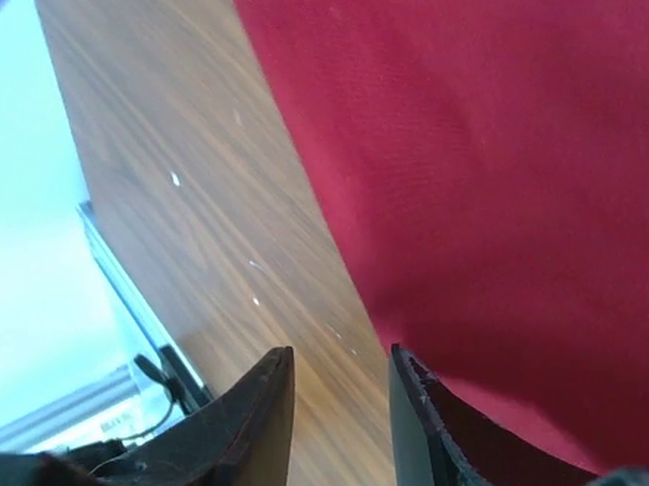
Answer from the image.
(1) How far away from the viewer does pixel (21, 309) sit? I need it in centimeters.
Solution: 65.9
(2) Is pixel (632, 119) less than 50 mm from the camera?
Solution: No.
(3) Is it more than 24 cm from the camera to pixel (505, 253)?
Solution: No.
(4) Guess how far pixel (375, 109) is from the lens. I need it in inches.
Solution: 5.5
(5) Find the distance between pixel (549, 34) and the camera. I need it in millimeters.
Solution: 106
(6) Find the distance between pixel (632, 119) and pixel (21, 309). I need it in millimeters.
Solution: 693
